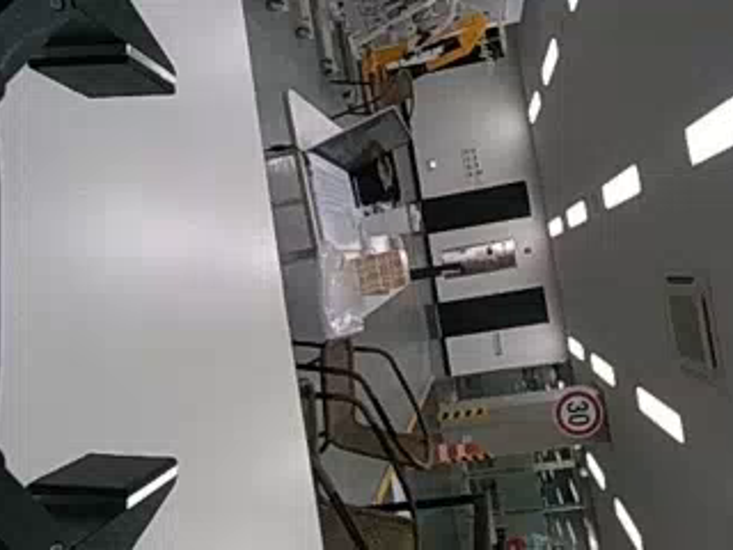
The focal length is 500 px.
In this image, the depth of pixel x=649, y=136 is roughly 158.9 inches.
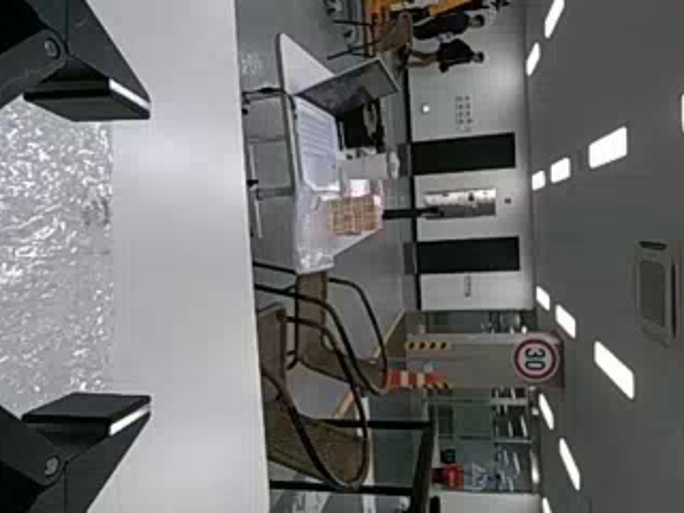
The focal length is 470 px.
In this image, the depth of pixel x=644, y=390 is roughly 163.8 inches.
